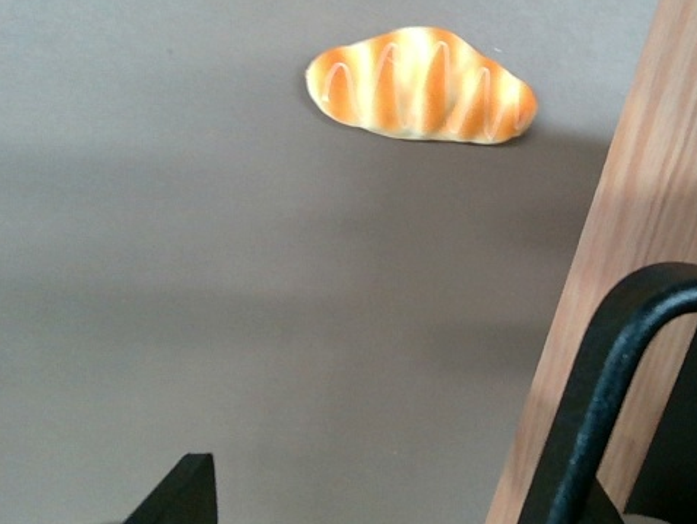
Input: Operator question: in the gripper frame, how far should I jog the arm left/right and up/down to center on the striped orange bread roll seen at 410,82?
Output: It's 0.8 centimeters to the right and 11.9 centimeters up in the gripper's frame.
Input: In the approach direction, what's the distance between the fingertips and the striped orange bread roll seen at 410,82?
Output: About 16.6 centimeters along the axis.
